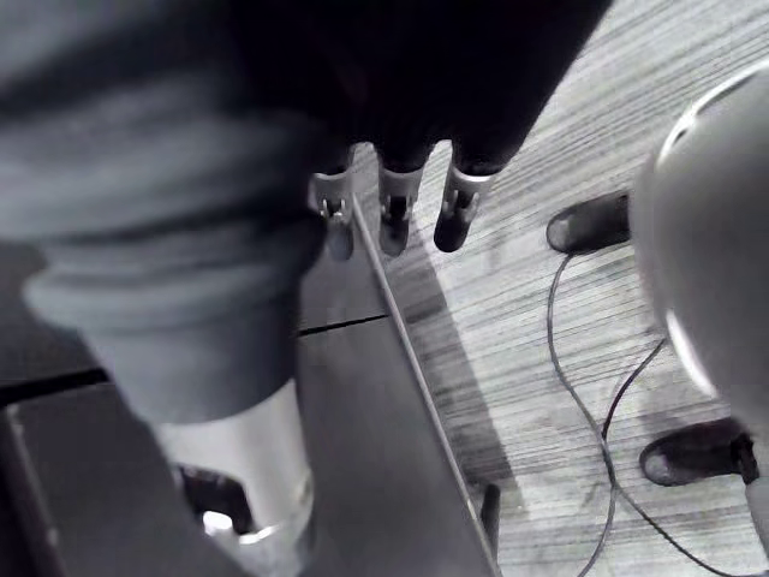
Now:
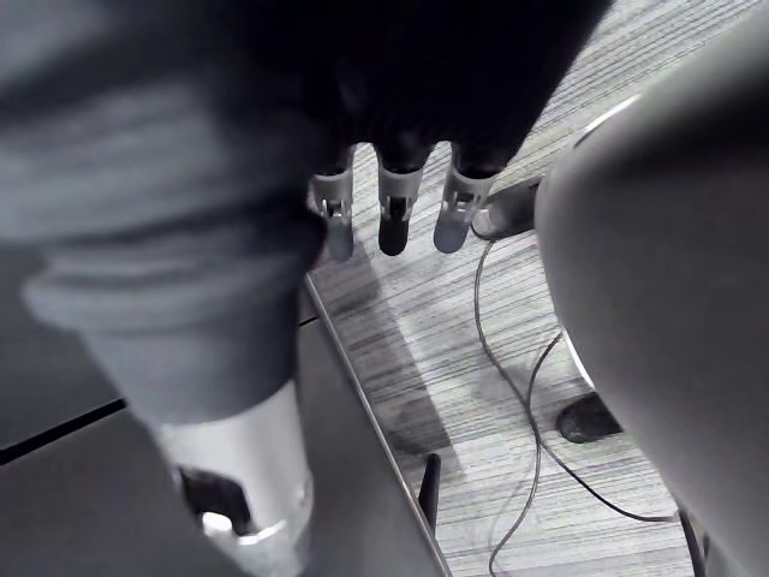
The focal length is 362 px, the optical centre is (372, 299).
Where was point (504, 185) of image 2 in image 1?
[585, 198]
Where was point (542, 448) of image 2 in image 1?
[618, 490]
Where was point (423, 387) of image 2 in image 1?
[484, 409]
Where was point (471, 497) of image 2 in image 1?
[534, 538]
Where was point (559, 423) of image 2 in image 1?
[642, 461]
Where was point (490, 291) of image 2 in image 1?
[566, 309]
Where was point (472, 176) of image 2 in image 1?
on the gripper
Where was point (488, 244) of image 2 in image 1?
[566, 258]
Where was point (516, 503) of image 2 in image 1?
[585, 550]
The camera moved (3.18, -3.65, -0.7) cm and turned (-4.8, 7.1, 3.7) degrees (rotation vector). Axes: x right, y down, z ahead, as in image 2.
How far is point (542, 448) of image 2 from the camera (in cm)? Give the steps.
Same point in image 1: (618, 490)
Lens distortion: small
Corrected for the turn = (618, 490) rotated by (4.8, -7.1, -3.7) degrees = (559, 428)
Parallax in y = 428 − 448 = -20 px
Pixels from centre = 428 − 299 = 129 px
Depth = (focal length × move down − pixels from centre × move ahead) / parallax = (362 × (-3.65) − 129 × (-0.7)) / (-20) = (-1321.3 − (-90.3)) / (-20) = -1231 / (-20) = 61.5 cm
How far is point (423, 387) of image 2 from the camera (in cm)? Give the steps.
Same point in image 1: (484, 409)
Lens distortion: small
Corrected for the turn = (484, 409) rotated by (4.8, -7.1, -3.7) degrees = (440, 368)
Parallax in y = 368 − 387 = -19 px
Pixels from centre = 368 − 299 = 69 px
Depth = (focal length × move down − pixels from centre × move ahead) / parallax = (362 × (-3.65) − 69 × (-0.7)) / (-19) = (-1321.3 − (-48.3)) / (-19) = -1273 / (-19) = 67.0 cm
